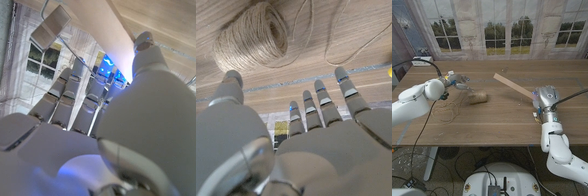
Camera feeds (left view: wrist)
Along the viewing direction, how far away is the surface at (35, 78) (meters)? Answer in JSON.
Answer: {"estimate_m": 0.671}
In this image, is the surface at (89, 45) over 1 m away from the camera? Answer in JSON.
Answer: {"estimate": false}
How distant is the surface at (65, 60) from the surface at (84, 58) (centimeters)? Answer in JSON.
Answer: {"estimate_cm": 10.7}
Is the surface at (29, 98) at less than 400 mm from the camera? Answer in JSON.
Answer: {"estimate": false}
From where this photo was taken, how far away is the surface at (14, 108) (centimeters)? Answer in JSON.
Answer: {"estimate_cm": 71.1}
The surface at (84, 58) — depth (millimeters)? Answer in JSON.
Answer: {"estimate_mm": 637}
